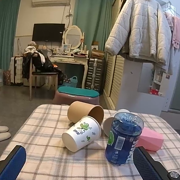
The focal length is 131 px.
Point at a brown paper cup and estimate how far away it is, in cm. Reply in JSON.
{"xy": [85, 113], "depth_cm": 36.5}
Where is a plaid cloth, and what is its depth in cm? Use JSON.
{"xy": [84, 168], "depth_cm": 26.3}
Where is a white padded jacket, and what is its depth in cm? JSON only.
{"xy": [139, 26], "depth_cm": 90.9}
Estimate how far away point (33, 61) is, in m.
1.729
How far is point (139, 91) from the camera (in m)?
1.400
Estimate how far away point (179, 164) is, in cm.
26.4
